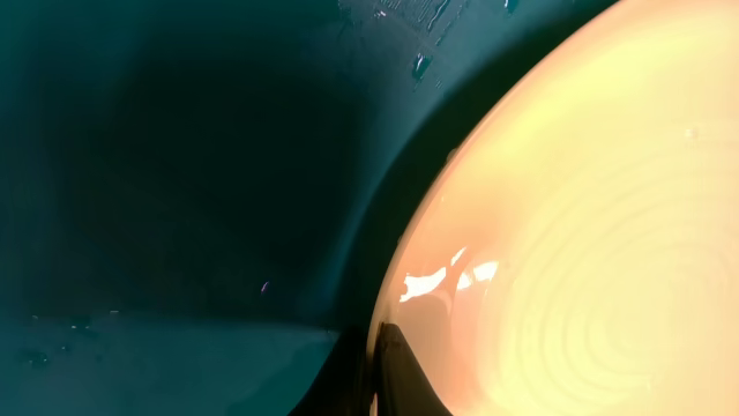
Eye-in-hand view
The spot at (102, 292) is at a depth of 90mm.
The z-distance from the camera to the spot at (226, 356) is 101mm.
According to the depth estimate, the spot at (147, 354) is 98mm from the camera.
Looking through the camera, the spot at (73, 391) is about 99mm away.
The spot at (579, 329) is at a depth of 113mm.
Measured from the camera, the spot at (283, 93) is 80mm away.
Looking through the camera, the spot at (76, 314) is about 91mm away.
